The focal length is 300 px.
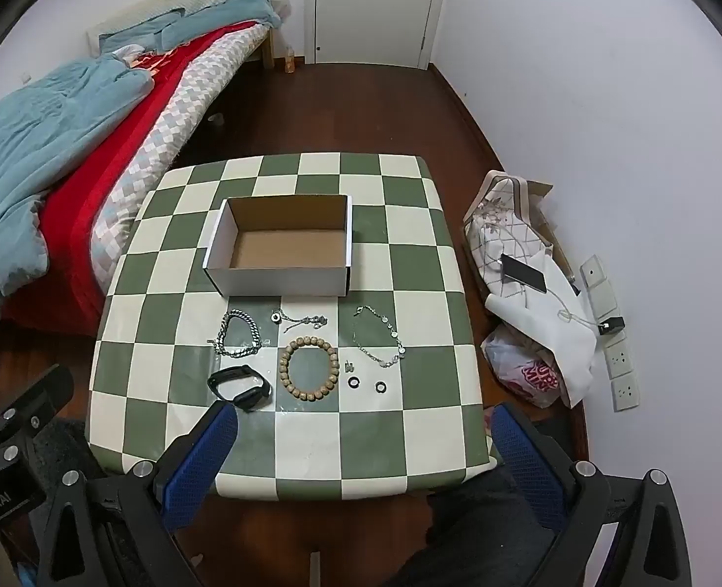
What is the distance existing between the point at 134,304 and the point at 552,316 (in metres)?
0.864

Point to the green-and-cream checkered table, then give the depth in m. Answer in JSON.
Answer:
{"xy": [406, 425], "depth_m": 0.325}

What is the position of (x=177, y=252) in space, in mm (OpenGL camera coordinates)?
(-290, 70, -414)

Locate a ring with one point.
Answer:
[351, 382]

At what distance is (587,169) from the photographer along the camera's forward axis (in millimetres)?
659

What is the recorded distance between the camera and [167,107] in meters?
0.618

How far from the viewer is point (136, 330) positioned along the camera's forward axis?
34.9 cm

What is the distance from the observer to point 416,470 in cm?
30.0

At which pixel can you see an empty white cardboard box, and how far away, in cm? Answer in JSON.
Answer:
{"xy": [278, 279], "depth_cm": 35.3}

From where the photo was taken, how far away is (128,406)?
297 mm

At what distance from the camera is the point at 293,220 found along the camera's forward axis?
1.396ft

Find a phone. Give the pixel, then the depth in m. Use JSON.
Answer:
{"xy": [523, 273], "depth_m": 0.733}

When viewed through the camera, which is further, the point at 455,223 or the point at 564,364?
the point at 455,223

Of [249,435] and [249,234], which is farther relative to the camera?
[249,234]

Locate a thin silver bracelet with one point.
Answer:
(378, 337)

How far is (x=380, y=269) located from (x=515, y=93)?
1.146m

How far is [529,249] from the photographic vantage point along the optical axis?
31.30 inches

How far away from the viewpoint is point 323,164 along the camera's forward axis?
52.2 centimetres

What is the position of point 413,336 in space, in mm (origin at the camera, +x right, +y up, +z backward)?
(67, -54, -378)

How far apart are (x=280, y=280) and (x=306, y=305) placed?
51 mm

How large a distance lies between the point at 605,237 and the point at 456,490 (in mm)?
759

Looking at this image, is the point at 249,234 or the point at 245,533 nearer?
the point at 249,234

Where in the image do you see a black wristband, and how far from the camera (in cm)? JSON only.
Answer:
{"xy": [241, 387], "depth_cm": 33.0}
